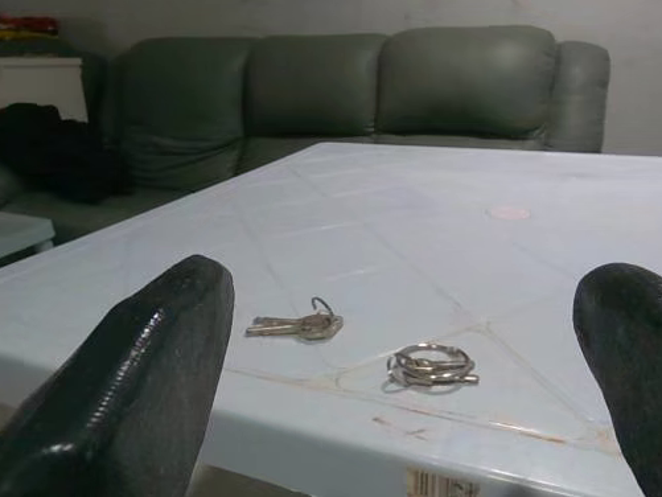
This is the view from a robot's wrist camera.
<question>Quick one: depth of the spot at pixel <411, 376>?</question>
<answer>27.5 centimetres</answer>
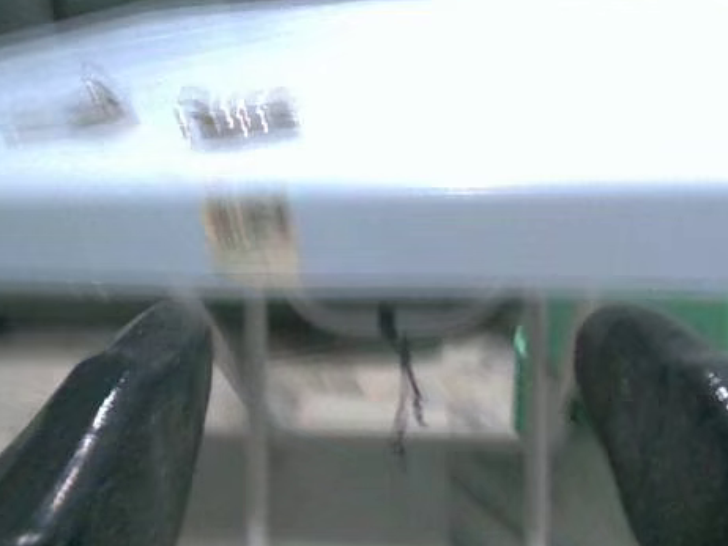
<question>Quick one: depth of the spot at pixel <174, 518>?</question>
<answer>7.9 centimetres</answer>
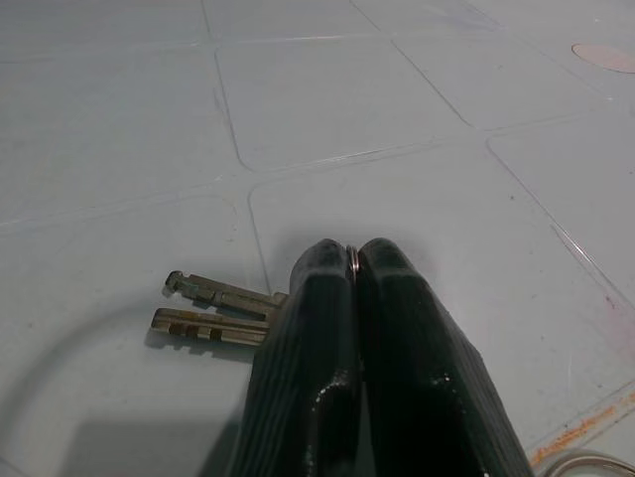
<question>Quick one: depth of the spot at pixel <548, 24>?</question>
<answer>30.0 centimetres</answer>
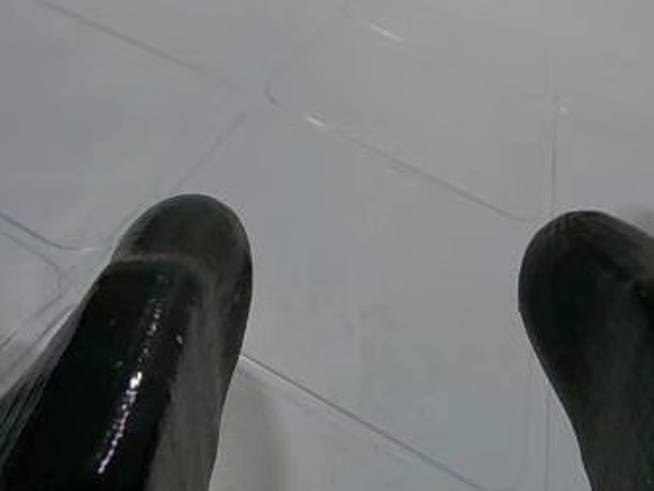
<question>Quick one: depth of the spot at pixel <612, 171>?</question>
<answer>29.5 centimetres</answer>
